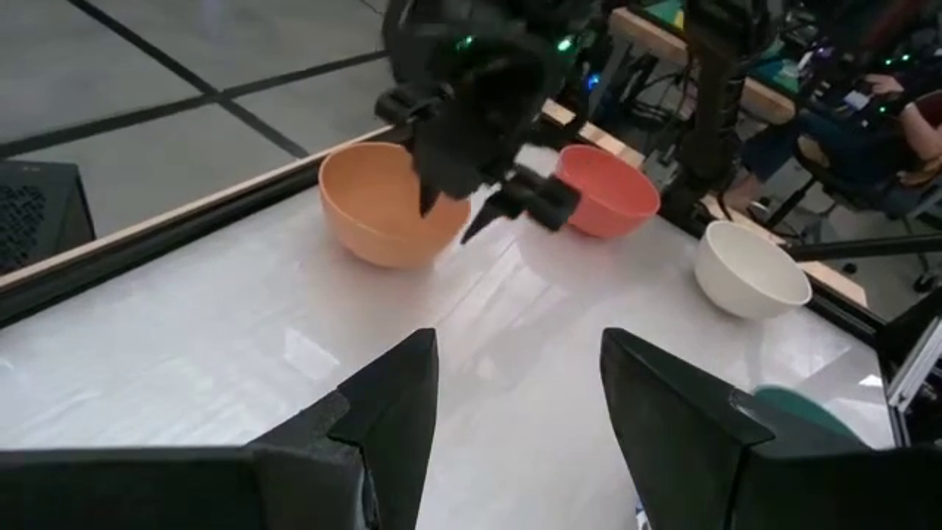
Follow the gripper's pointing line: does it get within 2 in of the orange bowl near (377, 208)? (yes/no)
no

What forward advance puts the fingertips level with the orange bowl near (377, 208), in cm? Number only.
42.0

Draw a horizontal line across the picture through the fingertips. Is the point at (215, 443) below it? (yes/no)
yes

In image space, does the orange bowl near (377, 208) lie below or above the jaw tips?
above

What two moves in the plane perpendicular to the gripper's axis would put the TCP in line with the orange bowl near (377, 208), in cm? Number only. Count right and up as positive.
[-12.0, -6.1]

